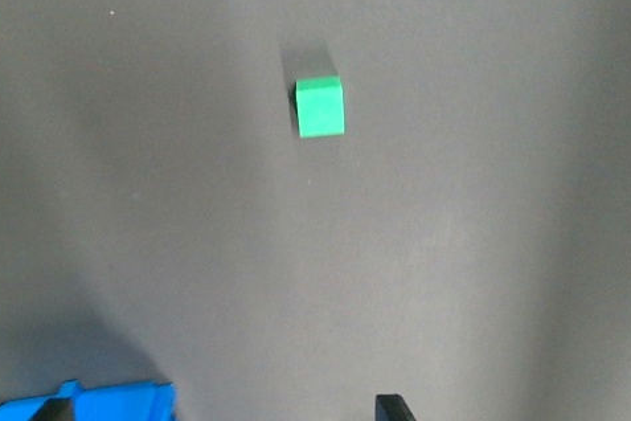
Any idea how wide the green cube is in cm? 3.5
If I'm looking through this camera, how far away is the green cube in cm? 38.8
